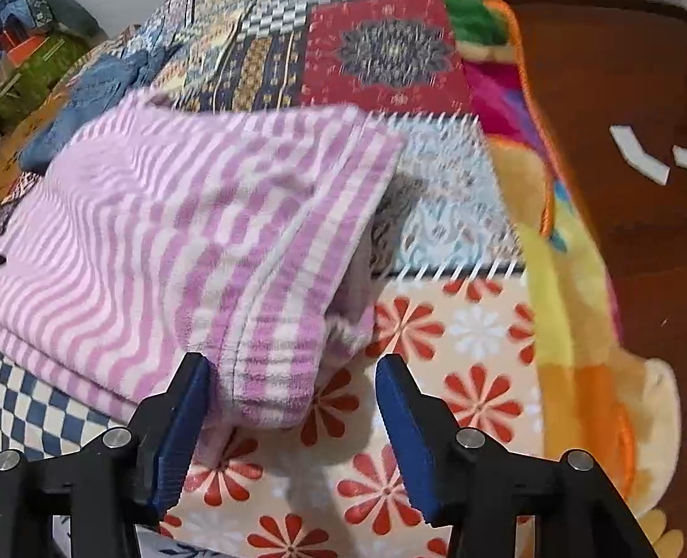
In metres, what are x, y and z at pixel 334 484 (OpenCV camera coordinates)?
(-0.002, 0.088, 0.150)

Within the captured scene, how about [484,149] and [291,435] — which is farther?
[484,149]

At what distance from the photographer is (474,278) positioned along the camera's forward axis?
20.2cm

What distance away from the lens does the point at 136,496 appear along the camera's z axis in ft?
0.196

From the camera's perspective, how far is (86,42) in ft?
4.515

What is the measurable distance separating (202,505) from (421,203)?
211 millimetres

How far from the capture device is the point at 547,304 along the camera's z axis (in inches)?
7.31

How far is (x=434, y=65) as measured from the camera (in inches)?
12.97

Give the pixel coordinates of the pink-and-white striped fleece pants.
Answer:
(188, 230)

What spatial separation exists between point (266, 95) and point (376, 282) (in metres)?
0.238

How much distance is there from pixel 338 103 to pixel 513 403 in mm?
283

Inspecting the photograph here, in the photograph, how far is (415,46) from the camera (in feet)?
1.124

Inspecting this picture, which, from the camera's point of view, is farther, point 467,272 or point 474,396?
point 467,272

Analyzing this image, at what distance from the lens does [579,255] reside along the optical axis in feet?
0.976

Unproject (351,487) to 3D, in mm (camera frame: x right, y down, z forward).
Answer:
(6, 89, 149)

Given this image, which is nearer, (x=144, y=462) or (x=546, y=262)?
(x=144, y=462)

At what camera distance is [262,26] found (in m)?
0.399

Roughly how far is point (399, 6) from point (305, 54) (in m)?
0.135
